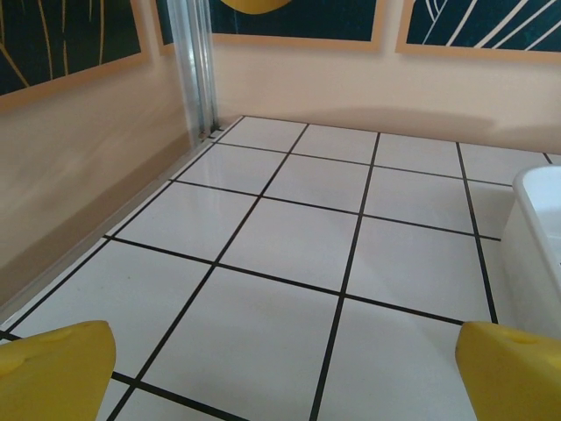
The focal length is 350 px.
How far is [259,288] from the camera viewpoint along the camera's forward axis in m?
0.250

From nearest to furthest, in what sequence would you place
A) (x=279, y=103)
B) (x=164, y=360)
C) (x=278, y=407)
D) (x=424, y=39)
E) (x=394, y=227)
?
(x=278, y=407) < (x=164, y=360) < (x=394, y=227) < (x=424, y=39) < (x=279, y=103)

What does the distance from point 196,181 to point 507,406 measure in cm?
33.3

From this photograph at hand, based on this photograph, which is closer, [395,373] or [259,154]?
[395,373]

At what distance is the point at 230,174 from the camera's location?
38.1 cm

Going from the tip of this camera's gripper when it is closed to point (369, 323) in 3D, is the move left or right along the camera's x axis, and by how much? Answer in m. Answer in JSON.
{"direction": "right", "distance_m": 0.058}

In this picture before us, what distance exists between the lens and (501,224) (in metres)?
0.308

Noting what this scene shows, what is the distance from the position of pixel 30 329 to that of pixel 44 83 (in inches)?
8.15

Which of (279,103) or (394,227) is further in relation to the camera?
(279,103)

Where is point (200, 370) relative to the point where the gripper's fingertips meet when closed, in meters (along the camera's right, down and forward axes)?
(-0.047, 0.057, 0.105)

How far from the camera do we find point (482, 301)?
23.9 cm

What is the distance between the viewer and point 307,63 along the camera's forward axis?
1.513ft

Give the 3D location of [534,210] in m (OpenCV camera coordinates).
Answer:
(0.162, -0.002, 0.218)

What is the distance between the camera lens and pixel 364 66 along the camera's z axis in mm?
441

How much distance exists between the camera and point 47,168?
1.020ft

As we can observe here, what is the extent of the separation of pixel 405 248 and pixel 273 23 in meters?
0.338

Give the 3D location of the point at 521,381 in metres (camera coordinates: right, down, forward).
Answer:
(0.049, 0.034, 0.070)

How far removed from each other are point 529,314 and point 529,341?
0.169 metres

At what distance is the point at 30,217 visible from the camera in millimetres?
299

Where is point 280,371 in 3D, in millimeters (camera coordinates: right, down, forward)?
(1, 91, 199)

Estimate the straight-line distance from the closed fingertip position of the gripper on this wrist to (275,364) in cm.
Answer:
12.2

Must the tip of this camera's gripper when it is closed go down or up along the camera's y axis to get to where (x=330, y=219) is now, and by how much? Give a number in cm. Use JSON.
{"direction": "up", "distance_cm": 2.8}

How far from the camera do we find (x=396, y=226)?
0.307 metres

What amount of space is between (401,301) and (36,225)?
31.3 cm

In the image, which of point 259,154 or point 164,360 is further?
point 259,154

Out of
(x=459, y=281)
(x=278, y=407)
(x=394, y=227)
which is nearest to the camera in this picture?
(x=278, y=407)

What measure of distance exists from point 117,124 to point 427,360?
1.225ft
